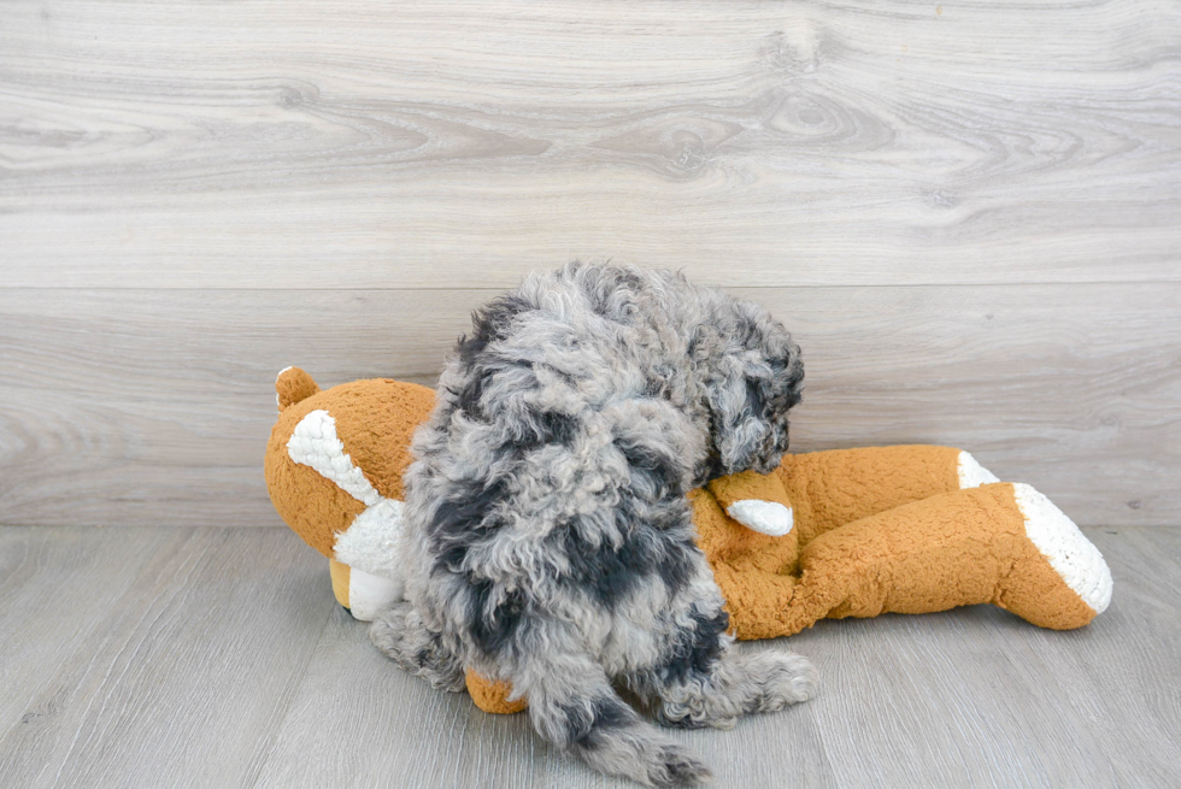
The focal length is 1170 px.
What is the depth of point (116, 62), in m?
1.005
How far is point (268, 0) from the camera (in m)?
0.984
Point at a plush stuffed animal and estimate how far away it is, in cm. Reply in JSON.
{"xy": [735, 518], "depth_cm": 91.7}
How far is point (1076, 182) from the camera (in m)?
1.029
